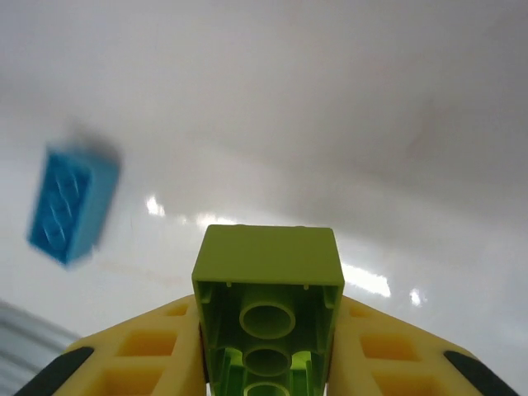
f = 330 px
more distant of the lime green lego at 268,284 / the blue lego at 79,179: The blue lego.
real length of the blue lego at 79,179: 66 millimetres.
